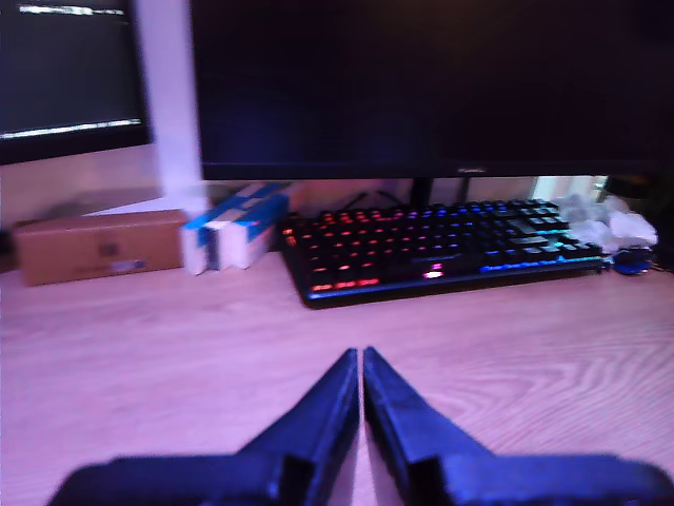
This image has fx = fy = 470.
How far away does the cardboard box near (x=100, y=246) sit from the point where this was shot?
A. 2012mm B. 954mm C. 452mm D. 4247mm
C
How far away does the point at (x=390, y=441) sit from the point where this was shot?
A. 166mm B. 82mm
B
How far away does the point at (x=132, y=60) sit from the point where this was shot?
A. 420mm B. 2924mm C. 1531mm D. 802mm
A
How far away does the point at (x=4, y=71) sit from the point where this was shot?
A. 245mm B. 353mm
B
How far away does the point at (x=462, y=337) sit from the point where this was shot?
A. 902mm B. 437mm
B
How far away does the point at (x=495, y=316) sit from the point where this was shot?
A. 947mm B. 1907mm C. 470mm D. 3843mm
C
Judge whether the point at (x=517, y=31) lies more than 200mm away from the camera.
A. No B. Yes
B
